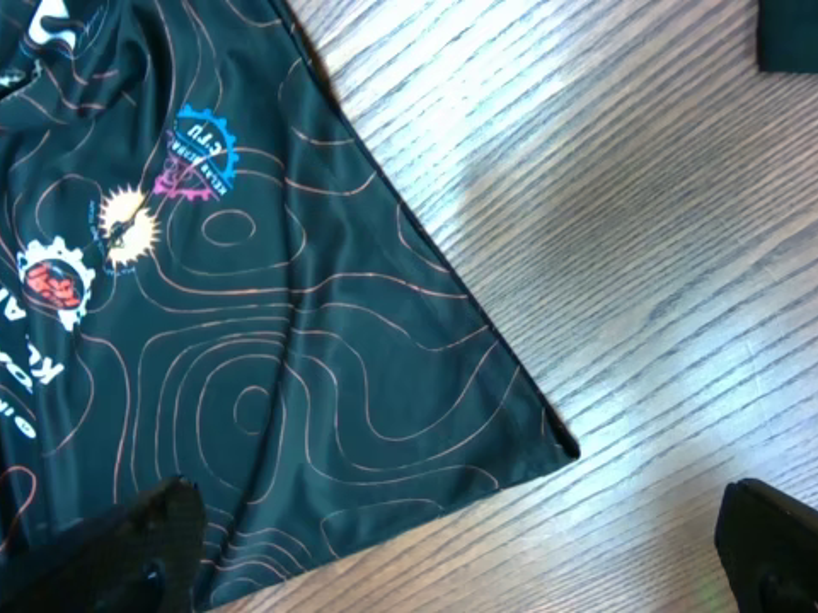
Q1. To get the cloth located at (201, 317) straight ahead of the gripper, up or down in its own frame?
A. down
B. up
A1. A. down

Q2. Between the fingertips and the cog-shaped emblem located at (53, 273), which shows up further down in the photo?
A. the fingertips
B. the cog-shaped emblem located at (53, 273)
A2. A. the fingertips

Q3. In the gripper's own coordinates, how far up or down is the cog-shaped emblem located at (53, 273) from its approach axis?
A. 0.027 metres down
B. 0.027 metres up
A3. A. 0.027 metres down

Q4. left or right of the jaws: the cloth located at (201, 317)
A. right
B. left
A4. B. left

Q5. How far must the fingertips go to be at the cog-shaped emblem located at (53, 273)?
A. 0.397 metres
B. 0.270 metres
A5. B. 0.270 metres

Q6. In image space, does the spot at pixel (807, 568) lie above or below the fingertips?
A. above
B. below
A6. B. below

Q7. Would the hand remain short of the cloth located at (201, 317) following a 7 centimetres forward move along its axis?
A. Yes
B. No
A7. A. Yes

